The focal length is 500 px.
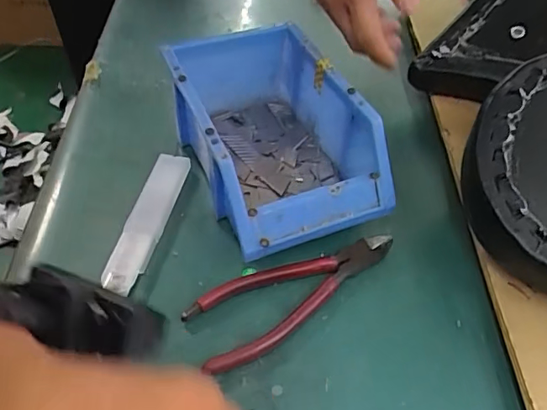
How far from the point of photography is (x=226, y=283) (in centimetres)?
33.0

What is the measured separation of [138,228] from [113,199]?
0.152ft

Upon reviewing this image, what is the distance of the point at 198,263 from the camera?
354 mm

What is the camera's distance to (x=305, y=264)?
344 mm

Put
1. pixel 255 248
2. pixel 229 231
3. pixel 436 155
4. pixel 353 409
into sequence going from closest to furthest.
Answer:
pixel 353 409
pixel 255 248
pixel 229 231
pixel 436 155

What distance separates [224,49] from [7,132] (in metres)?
1.214

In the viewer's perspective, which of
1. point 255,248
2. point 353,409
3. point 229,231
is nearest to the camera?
point 353,409

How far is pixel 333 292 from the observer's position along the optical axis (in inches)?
13.28

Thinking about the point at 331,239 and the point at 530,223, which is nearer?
the point at 530,223

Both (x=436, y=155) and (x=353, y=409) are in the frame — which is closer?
(x=353, y=409)

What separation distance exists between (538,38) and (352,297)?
0.285 m

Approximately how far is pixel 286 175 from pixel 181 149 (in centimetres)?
9.5

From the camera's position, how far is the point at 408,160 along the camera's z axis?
44.0 centimetres

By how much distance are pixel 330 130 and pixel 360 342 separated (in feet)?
0.567

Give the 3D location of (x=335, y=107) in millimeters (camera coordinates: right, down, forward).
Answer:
(48, -75, 390)

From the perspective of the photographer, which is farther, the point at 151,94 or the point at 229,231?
the point at 151,94

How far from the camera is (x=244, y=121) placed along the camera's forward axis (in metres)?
0.451

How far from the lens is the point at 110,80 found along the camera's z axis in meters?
0.481

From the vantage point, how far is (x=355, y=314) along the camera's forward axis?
334 mm

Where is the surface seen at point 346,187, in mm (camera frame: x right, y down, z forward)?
(51, -12, 351)

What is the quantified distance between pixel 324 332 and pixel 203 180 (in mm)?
163

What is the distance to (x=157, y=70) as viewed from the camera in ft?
1.611

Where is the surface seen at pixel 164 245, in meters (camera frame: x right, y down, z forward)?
(-0.078, 0.029, 0.359)
